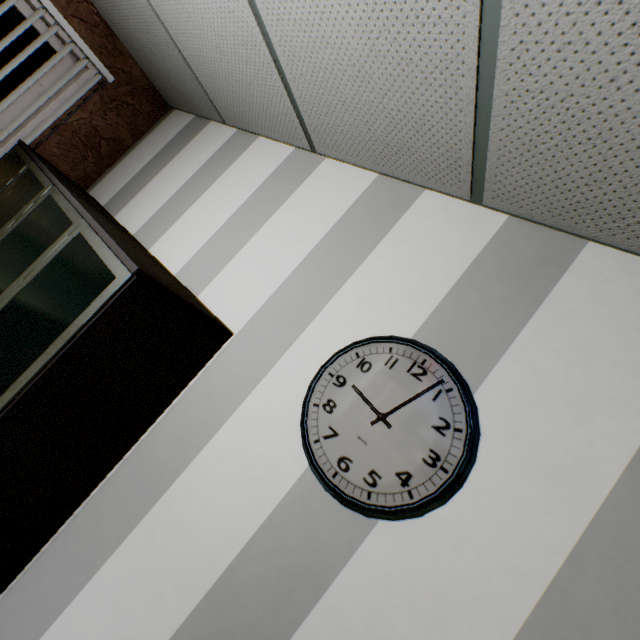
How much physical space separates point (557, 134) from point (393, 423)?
98cm

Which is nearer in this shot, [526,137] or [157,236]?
[526,137]

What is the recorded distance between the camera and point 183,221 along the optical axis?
6.84ft

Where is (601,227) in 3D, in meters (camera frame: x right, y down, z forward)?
(0.92, -0.30, 1.04)

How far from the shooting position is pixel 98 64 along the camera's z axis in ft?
7.89

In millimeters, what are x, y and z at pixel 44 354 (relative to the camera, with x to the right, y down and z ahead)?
(-875, 110, 1017)

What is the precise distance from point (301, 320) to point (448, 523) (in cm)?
89

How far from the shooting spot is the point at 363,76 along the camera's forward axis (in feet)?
3.96

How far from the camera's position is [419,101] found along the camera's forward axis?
1128 millimetres

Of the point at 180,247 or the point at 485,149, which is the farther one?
the point at 180,247

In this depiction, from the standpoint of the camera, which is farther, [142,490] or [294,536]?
[142,490]

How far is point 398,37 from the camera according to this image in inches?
39.3

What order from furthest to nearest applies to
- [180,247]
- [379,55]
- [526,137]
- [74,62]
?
[74,62], [180,247], [379,55], [526,137]

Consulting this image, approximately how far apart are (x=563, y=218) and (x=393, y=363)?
2.54 feet

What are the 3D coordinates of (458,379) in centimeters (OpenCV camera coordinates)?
(43, 19, 100)

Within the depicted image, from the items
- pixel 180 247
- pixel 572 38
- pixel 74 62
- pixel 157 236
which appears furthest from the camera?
pixel 74 62

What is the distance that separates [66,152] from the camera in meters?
2.63

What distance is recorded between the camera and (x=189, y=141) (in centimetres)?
255

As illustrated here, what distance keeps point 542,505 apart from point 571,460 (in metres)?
0.15

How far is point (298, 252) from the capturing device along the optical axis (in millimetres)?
1600

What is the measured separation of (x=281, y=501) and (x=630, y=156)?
144 centimetres

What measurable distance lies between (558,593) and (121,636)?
1.37 meters

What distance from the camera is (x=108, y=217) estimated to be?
1.96m
